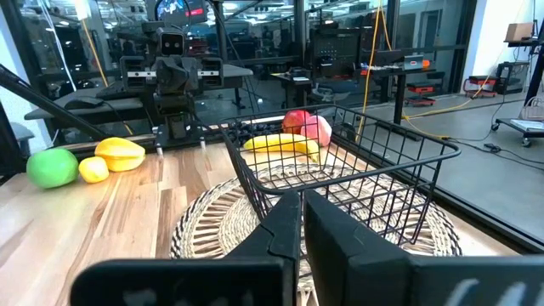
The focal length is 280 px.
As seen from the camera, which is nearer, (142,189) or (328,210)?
(328,210)

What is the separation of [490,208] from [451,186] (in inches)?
12.36

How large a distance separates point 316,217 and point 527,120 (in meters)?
3.970

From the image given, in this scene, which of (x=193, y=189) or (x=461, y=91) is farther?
(x=461, y=91)

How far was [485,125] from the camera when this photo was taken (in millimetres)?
3279

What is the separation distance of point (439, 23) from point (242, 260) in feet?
18.243

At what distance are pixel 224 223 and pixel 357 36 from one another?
238.6 cm

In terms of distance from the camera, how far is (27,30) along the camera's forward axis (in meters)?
2.975

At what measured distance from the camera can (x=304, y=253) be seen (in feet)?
1.005

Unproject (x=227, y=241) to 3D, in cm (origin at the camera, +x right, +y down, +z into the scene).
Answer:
(-6.6, 11.5, 35.7)

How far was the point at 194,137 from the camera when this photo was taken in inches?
28.25

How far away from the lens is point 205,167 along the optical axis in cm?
58.9

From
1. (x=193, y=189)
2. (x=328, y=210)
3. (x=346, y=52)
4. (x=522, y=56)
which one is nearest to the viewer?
(x=328, y=210)

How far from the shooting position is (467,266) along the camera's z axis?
0.113ft

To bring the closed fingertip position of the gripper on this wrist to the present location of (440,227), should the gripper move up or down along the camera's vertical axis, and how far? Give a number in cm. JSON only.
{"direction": "down", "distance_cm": 7.7}

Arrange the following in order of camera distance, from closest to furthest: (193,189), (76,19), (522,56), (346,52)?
(193,189) → (346,52) → (76,19) → (522,56)

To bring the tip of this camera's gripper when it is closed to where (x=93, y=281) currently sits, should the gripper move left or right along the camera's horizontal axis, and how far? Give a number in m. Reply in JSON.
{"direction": "left", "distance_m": 0.034}

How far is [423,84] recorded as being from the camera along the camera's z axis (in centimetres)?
454.5

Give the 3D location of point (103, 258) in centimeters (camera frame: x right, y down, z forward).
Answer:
(-22.2, 13.4, 34.5)

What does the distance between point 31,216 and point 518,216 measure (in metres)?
2.314

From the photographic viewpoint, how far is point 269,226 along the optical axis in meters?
0.072

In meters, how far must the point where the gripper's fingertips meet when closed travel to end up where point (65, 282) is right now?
0.349

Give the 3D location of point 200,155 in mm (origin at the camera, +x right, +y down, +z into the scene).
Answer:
(-184, 6, 652)

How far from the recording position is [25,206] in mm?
474

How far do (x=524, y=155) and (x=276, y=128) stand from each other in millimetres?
2891

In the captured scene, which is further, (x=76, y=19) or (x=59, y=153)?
(x=76, y=19)

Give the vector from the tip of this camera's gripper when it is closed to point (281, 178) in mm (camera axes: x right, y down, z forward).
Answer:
(-3, 29, 399)
